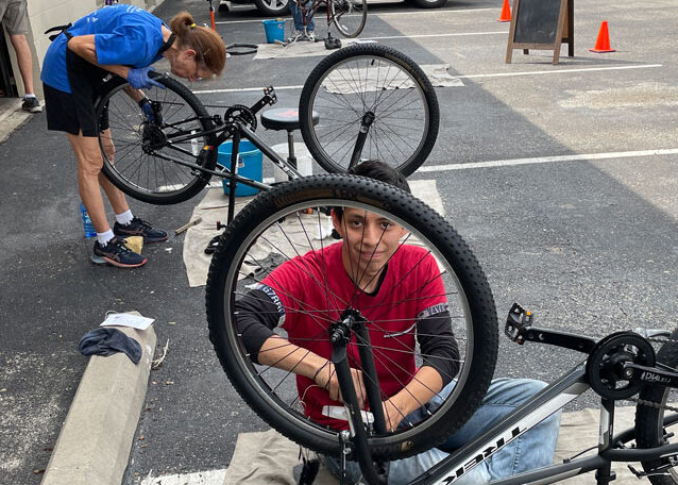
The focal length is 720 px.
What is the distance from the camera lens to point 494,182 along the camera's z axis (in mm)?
5364

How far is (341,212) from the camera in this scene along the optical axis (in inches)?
79.8

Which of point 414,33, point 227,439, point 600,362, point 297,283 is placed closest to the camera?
point 600,362

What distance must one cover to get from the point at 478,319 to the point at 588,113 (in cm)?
568

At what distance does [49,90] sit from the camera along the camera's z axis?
404 cm

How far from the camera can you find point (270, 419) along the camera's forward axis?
219 centimetres

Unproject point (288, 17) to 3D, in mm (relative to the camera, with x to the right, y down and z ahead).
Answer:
(-972, -4330, 13778)

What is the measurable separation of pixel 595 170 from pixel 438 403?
3652 millimetres

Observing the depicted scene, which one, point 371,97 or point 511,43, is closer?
point 371,97

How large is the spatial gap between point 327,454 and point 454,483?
0.40 meters

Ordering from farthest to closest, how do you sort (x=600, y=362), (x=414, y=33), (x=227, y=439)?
(x=414, y=33) → (x=227, y=439) → (x=600, y=362)

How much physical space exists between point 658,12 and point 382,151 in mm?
8903

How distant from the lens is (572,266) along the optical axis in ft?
13.4

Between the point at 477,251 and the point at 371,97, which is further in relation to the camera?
the point at 371,97

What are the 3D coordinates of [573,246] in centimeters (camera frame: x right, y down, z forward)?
(141, 2, 431)

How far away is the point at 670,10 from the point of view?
1258 cm

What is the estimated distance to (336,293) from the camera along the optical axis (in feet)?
7.47

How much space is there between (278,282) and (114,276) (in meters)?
2.31

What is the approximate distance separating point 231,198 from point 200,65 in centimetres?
78

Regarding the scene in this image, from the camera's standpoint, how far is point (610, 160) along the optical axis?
5653 millimetres

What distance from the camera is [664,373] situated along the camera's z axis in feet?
6.38

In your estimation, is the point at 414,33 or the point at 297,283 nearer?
the point at 297,283

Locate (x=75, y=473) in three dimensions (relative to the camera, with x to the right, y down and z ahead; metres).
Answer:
(-0.91, 0.80, 2.49)
